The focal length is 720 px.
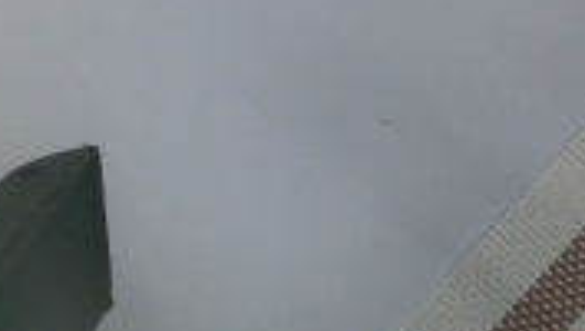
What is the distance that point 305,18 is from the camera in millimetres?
185

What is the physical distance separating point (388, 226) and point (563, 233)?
40 millimetres

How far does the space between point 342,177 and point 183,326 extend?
52 millimetres

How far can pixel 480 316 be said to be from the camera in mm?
161

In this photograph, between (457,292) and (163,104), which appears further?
(163,104)

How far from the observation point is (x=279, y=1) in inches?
7.36

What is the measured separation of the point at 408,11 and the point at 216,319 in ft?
0.293

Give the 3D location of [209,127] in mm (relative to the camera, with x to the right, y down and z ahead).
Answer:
(-21, -10, 182)

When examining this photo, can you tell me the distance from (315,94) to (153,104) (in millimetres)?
42

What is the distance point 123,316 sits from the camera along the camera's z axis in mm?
175

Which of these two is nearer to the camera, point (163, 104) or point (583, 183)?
point (583, 183)

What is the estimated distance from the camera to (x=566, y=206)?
0.163 meters

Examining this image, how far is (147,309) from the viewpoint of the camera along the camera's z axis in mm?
174

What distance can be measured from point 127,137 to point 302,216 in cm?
5.0

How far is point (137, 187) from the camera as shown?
18.2 cm

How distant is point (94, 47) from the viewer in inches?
7.60

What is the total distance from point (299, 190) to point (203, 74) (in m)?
0.040

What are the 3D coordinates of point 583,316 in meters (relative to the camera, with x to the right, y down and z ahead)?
(0.064, 0.033, 0.157)

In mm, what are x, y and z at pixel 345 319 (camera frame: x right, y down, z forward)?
(12, 35, 166)

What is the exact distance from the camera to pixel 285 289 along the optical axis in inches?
6.69
